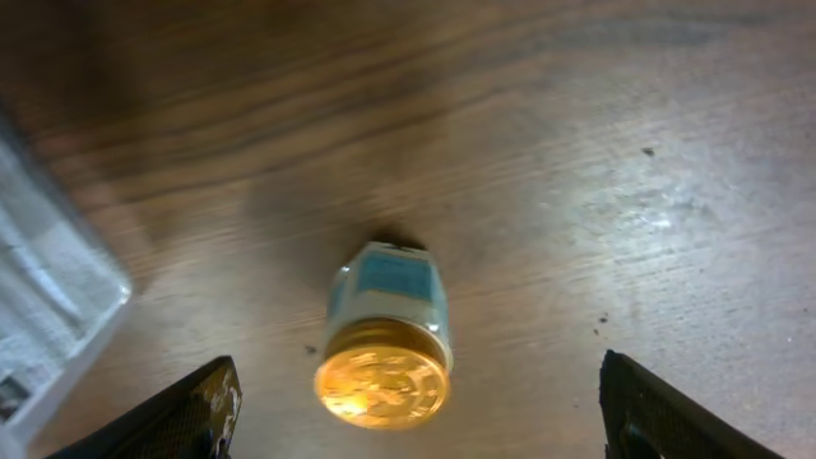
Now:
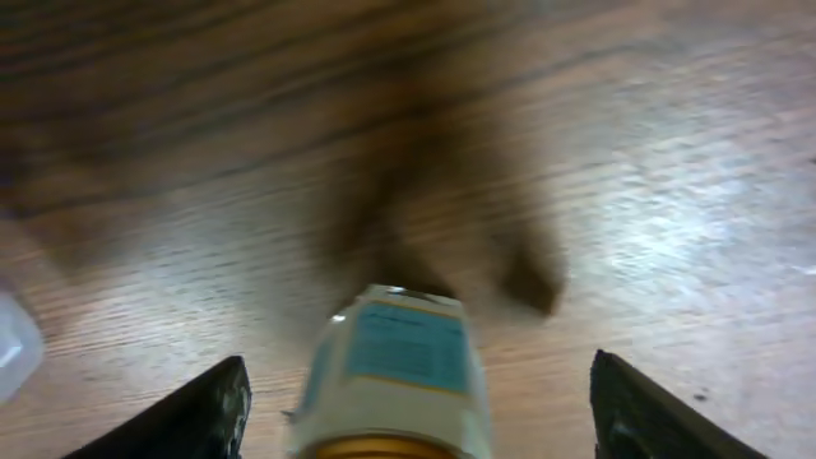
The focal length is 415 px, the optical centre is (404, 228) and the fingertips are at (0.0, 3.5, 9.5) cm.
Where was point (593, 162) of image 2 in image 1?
[509, 155]
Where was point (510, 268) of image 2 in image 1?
[462, 228]
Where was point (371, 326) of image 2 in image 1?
[371, 265]
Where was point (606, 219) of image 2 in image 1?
[522, 192]
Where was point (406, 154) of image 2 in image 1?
[391, 153]
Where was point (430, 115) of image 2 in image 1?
[406, 127]
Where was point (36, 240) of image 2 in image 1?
[138, 218]
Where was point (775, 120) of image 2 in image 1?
[614, 127]
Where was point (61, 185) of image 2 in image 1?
[162, 179]
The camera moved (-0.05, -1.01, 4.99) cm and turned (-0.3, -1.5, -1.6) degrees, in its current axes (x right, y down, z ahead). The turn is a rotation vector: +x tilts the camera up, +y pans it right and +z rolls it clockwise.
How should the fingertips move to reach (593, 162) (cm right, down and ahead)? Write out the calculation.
In image 1: (509, 155)
Lens distortion: small
Without the rotation = (509, 155) rotated by (0.3, 1.5, 1.6) degrees = (523, 155)
Disparity in x = 523 - 593 = -70 px
Pixels from centre = 523 - 404 = 119 px
Depth = (focal length * move right - pixels from centre * move ahead) / disparity = (415 * (-0.05) - 119 * 4.99) / (-70) = (-20.75 - 593.81) / (-70) = -614.56 / (-70) = 8.8 cm
Right of the camera = (x - centre x) * depth / focal length = (593 - 404) * 8.8 / 415 = 4.0 cm
Down from the camera = (y - centre y) * depth / focal length = (162 - 228) * 8.8 / 415 = -1.4 cm
Offset = (right, down, depth) - fingertips = (4.0, -1.4, 8.8) - (0.0, 3.5, 9.5) = (4.0, -4.9, -0.7) cm
Between the fingers? no
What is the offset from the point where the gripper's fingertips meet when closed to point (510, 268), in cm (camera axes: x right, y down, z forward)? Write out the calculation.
In image 1: (462, 228)
Lens distortion: small
Without the rotation = (462, 228) rotated by (0.3, 1.5, 1.6) degrees = (473, 228)
Disparity in y = 228 - 268 = -40 px
Pixels from centre = 228 - 228 = 0 px
Depth = (focal length * move down - pixels from centre * move ahead) / disparity = (415 * (-1.01) - 0 * 4.99) / (-40) = (-419.15 - 0) / (-40) = -419.15 / (-40) = 10.5 cm
Right of the camera = (x - centre x) * depth / focal length = (510 - 404) * 10.5 / 415 = 2.7 cm
Down from the camera = (y - centre y) * depth / focal length = (268 - 228) * 10.5 / 415 = 1.0 cm
Offset = (right, down, depth) - fingertips = (2.7, 1.0, 10.5) - (0.0, 3.5, 9.5) = (2.7, -2.5, 1.0) cm
Between the fingers? no
